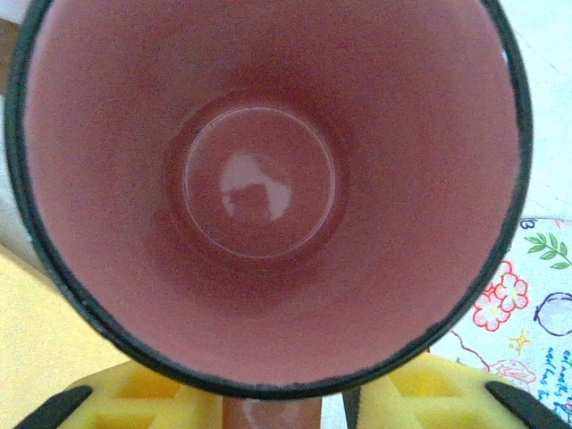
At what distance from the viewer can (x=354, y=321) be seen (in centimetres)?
7.4

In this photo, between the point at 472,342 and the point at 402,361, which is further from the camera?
the point at 472,342

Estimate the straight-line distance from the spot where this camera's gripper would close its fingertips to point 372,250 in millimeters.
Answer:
35

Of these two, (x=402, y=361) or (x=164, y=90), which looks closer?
(x=402, y=361)

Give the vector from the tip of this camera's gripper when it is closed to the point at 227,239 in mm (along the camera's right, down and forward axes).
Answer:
(-25, -25, 59)

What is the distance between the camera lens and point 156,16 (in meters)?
0.071

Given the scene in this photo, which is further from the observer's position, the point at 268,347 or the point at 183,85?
the point at 183,85

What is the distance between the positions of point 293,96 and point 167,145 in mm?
49

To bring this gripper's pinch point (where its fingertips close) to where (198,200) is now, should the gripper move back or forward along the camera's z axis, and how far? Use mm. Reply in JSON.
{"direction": "forward", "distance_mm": 56}

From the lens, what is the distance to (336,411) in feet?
0.617

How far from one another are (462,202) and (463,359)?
0.529ft

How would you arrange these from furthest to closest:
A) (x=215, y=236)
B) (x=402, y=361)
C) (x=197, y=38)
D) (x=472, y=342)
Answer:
(x=472, y=342) → (x=215, y=236) → (x=197, y=38) → (x=402, y=361)

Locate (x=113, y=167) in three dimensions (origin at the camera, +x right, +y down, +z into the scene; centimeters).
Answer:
(-4.0, -1.1, 8.3)

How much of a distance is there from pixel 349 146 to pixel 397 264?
0.184ft

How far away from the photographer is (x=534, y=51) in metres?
0.192

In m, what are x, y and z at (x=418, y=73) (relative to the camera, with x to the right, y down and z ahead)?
(0.030, -0.031, 0.076)

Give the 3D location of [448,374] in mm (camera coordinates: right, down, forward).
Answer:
(32, 31, 67)

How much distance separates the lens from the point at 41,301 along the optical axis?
6.57 inches

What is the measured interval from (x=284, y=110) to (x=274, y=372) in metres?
0.111

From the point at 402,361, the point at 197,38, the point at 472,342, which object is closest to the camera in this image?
the point at 402,361

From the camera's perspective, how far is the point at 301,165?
15.2 centimetres

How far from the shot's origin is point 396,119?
90 millimetres

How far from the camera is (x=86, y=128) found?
7.0 cm

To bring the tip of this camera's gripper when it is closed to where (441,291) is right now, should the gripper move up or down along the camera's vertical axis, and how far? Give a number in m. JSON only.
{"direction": "up", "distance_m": 0.021}

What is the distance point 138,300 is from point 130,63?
0.051m

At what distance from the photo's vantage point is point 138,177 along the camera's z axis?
0.098 meters

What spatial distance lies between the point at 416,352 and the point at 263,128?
11.3cm
